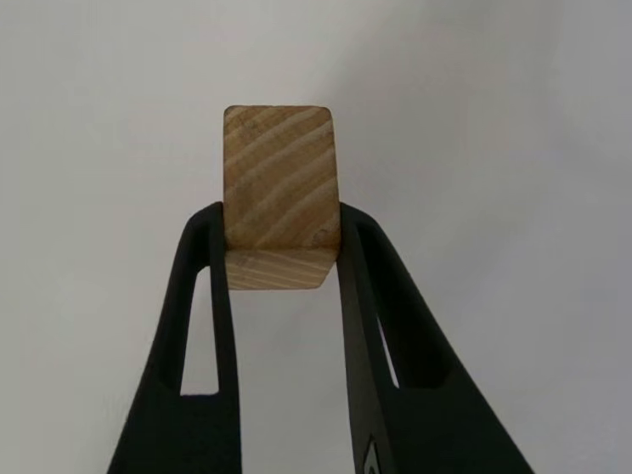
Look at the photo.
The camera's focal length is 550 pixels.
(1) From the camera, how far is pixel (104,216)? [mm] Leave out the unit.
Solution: 259
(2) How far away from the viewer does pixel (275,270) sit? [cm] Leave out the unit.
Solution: 12.6
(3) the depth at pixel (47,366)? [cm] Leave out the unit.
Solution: 28.8
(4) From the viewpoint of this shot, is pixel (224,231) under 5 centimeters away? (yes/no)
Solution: No
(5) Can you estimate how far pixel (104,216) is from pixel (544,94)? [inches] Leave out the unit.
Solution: 8.0
